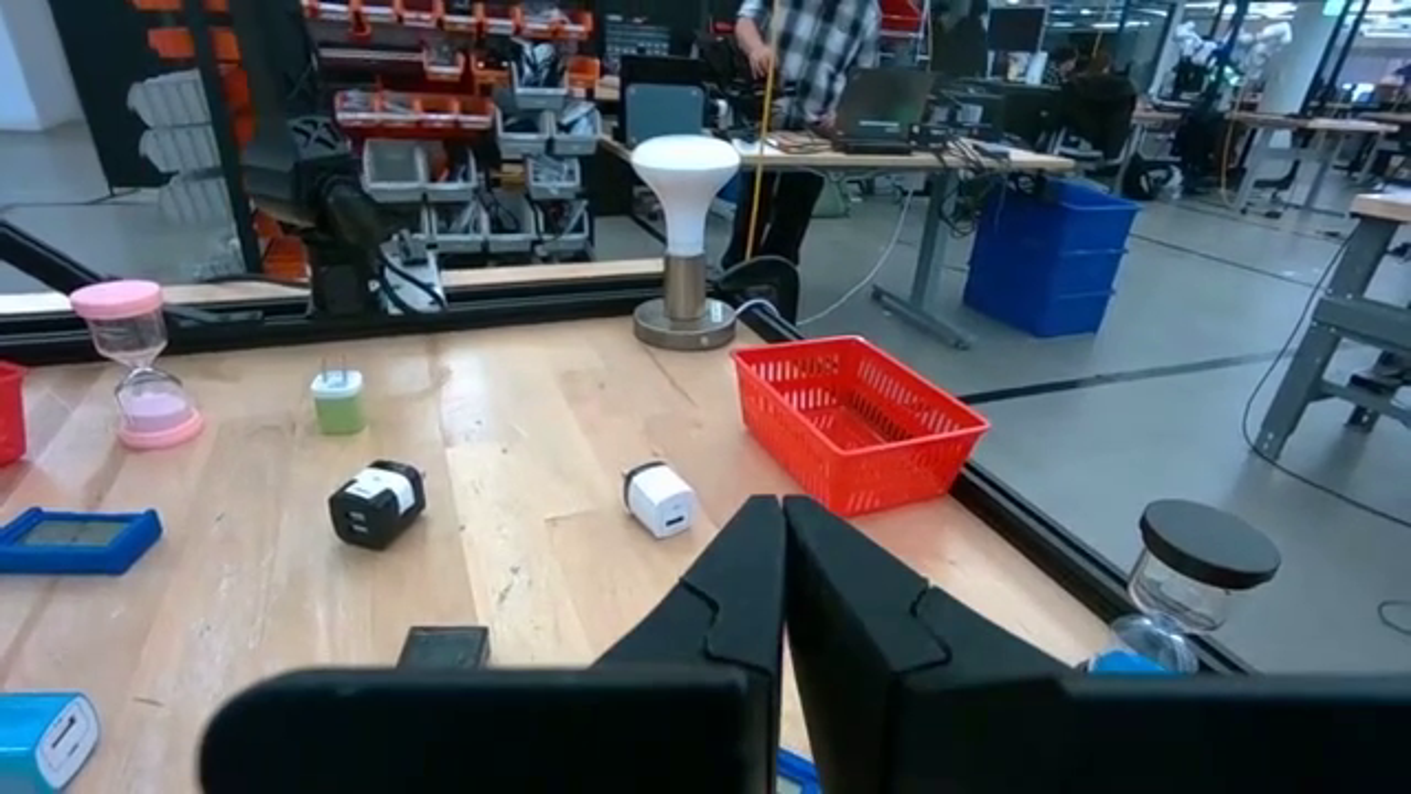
Question: If x-coordinates increased from the right edge toward the left edge, would the white cap near (x=336, y=384) have a lower x-coordinate than the blue clock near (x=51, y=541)?
Answer: Yes.

Question: With x increasing to the right across the image, is the x-coordinate of the white cap near (x=336, y=384) greater than that of the white charger?
Answer: No.

Question: Turning the picture a quarter turn clockwise, is the white charger then below or above the blue clock?
Answer: Below.

